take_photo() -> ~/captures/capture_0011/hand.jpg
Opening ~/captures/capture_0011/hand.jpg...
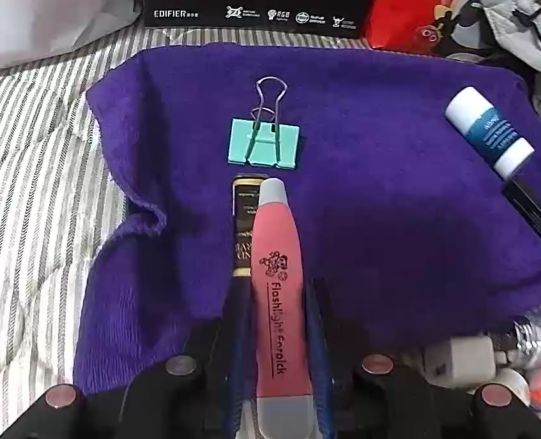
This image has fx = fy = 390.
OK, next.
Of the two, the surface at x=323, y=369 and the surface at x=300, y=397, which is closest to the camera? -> The nearer one is the surface at x=323, y=369.
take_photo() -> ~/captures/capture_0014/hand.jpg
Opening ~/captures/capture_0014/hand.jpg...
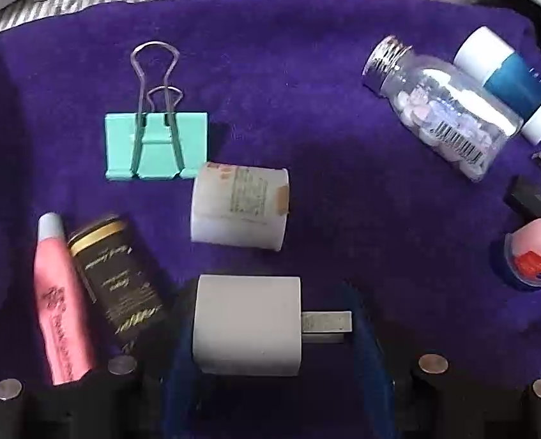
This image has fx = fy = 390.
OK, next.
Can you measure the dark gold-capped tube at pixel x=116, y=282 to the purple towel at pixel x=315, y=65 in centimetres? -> Roughly 14.9 cm in a straight line.
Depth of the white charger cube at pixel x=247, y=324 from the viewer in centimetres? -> 9.9 cm, roughly.
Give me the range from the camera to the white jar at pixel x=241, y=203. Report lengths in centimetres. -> The depth is 12.7 cm.
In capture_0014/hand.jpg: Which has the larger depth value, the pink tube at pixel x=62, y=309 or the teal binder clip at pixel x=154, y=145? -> I'd go with the teal binder clip.
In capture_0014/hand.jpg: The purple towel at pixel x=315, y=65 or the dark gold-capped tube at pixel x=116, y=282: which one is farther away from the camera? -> The purple towel lies farther out.
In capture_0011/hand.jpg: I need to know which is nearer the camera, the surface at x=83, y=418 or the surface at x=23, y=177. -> The surface at x=83, y=418.
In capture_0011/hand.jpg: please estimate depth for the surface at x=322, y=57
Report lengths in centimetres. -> The depth is 26.8 cm.
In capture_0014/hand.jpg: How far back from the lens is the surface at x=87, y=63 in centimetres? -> That's 16.0 cm.
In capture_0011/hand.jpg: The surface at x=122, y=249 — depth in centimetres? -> It's about 16.1 cm away.
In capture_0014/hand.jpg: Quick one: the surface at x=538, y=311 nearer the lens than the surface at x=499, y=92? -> yep
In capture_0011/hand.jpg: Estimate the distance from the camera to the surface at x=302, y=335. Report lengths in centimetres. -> Looks like 11.2 cm.
